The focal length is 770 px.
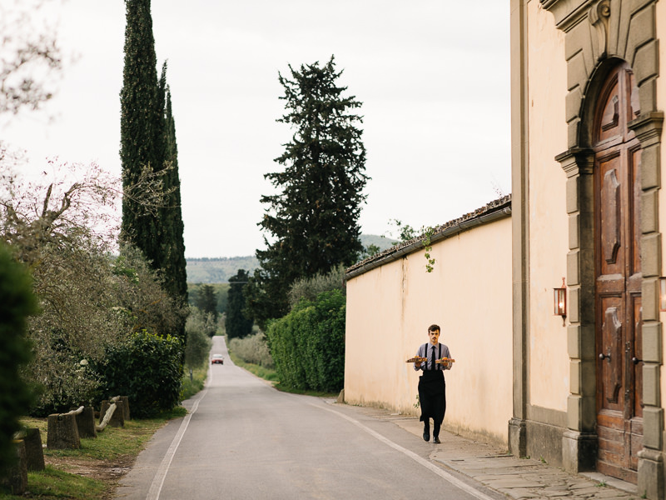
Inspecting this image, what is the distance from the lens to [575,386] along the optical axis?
915 centimetres

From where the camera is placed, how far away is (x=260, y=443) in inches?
478

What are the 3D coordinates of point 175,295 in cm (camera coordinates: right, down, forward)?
(-640, 184, 3134)

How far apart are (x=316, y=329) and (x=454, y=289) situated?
17169 millimetres

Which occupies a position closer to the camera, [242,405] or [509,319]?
[509,319]

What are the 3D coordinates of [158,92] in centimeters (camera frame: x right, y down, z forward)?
(-642, -577, 2844)

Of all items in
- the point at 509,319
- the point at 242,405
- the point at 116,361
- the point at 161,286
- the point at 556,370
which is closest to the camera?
the point at 556,370

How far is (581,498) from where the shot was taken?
7.56 meters

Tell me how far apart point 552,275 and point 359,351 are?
1529 cm

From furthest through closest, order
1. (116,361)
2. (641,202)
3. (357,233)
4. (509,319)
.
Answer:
(357,233)
(116,361)
(509,319)
(641,202)

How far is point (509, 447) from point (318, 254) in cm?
2950

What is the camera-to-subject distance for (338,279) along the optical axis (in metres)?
37.6

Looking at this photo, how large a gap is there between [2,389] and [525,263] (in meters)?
8.29

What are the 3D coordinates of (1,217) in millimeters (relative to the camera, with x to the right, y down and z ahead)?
(-3197, -317, 7437)

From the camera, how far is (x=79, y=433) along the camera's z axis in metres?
12.4

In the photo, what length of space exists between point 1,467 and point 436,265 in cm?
1236

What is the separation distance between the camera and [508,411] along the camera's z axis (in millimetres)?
11481

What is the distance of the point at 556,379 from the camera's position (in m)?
9.84

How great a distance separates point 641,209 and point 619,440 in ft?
8.34

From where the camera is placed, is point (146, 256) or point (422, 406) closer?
point (422, 406)

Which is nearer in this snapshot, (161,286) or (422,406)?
(422,406)

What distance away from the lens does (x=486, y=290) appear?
1272 cm

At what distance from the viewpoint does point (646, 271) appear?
7.61m
